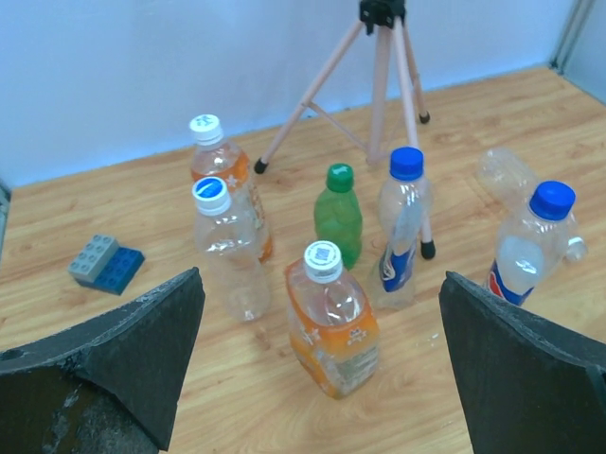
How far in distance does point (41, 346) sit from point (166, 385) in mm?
41

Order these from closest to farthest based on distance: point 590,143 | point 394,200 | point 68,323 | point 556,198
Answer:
point 556,198 < point 394,200 < point 68,323 < point 590,143

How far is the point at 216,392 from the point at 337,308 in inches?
8.10

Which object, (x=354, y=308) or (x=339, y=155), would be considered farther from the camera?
(x=339, y=155)

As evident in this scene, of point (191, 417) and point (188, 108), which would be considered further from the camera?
point (188, 108)

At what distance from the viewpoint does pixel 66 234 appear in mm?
635

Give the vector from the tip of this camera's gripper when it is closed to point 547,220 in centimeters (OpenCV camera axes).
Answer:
(19.1, -2.4, 16.9)

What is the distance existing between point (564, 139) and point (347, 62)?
16.76 inches

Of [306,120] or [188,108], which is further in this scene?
[306,120]

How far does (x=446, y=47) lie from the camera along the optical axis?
2.677 feet

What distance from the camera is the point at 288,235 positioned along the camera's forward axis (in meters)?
0.608

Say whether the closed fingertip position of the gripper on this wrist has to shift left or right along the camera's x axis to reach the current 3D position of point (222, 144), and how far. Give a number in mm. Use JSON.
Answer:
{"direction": "left", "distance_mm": 91}

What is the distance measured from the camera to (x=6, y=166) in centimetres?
69.9

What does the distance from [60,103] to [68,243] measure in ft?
0.731

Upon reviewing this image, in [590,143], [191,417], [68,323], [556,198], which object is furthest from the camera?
[590,143]

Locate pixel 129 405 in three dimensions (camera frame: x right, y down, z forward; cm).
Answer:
(-3.9, 4.0, 9.4)

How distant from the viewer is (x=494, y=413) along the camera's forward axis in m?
0.100

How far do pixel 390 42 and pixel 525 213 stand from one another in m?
0.291

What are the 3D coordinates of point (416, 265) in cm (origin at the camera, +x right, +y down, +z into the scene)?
(15.6, 5.3, 55.6)

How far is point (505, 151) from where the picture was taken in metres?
0.617

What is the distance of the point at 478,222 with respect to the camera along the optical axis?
600 millimetres

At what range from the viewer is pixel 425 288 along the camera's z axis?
0.531 m

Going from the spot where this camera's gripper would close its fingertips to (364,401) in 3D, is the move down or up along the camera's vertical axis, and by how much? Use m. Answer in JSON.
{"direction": "down", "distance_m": 0.172}

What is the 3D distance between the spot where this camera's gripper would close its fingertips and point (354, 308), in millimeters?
210

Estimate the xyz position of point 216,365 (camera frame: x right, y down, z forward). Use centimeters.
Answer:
(-10.0, 16.2, 48.1)

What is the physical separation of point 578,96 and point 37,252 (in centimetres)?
102.5

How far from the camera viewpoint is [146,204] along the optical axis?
66.8cm
